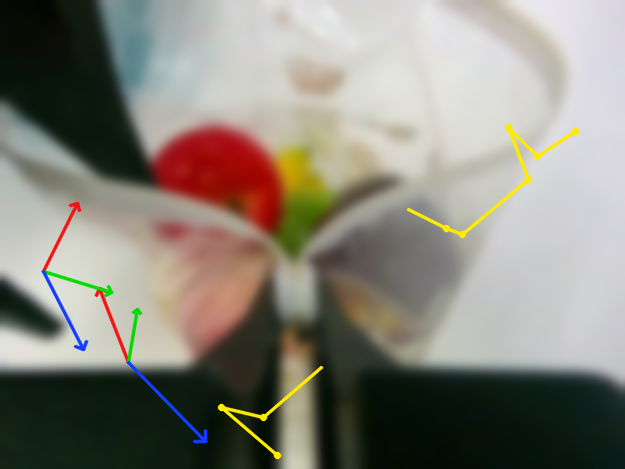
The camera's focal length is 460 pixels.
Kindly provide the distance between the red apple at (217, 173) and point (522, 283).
~24.9 cm.
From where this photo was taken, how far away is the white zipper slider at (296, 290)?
~11.5 cm.
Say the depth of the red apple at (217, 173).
~23.2 cm.
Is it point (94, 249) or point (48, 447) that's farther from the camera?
Point (94, 249).
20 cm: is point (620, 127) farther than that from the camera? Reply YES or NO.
YES.
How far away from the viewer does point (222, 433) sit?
~4.6 cm.
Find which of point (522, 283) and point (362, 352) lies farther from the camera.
Point (522, 283).
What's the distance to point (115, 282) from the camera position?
~35.5 cm.
